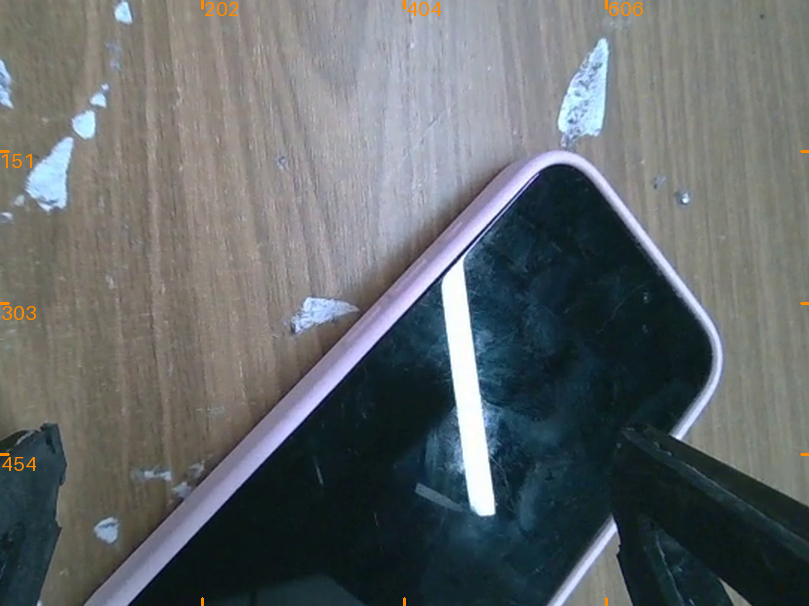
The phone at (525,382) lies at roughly 13 centimeters from the camera.
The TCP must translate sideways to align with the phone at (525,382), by 4 centimeters right.
